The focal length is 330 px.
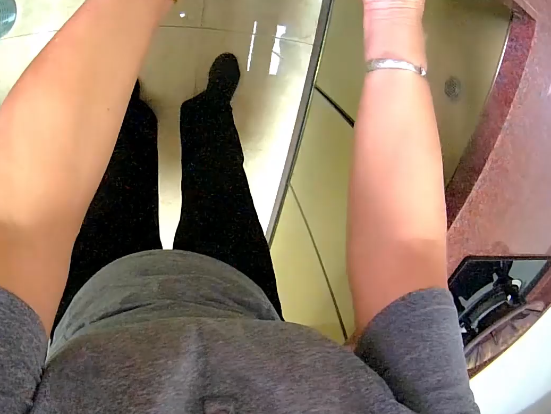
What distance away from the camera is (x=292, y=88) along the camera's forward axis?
1078 mm

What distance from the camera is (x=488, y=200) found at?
38.5 cm

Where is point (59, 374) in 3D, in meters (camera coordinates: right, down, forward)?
(-0.112, 0.088, 0.130)

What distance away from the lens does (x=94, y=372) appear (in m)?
0.142

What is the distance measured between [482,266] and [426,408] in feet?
1.790

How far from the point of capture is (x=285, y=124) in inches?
45.53

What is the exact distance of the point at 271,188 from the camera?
1275 mm

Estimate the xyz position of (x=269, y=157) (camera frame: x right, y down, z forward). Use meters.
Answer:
(-0.022, -0.185, 1.234)

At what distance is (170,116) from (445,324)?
35.48 inches

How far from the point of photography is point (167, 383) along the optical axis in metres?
0.151

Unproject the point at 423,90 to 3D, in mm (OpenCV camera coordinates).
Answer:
(136, -105, 261)

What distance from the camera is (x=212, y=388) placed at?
0.172m

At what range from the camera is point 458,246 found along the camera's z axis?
0.434m

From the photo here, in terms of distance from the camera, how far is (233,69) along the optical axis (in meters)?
0.948
